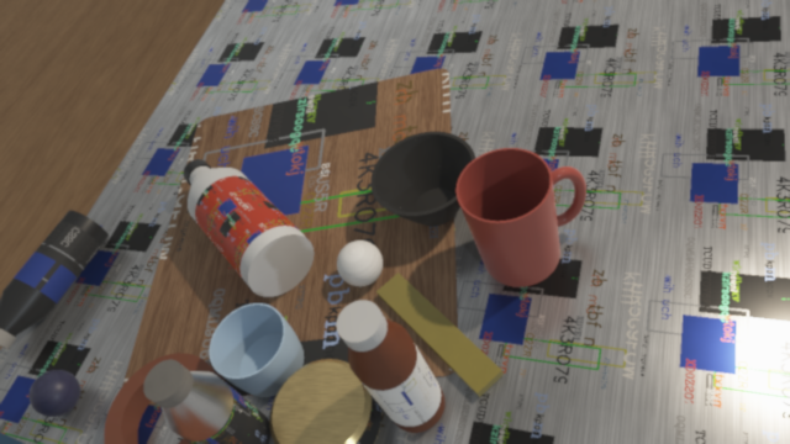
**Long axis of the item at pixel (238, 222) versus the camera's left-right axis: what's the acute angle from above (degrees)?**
Approx. 51 degrees.

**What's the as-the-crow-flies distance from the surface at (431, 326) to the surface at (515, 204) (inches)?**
Approx. 5 inches.

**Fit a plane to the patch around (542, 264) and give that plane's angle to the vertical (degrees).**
Approx. 2 degrees.

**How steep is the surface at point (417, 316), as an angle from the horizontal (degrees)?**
Approx. 0 degrees.

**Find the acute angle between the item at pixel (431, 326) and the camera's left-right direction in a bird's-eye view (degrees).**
Approx. 52 degrees.

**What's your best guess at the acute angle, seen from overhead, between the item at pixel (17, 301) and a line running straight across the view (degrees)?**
Approx. 64 degrees.

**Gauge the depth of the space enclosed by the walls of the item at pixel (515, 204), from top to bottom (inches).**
Approx. 4 inches.

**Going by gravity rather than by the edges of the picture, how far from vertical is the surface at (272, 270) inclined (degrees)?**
Approx. 0 degrees.

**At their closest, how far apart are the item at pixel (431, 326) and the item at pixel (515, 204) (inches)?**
Approx. 2 inches.

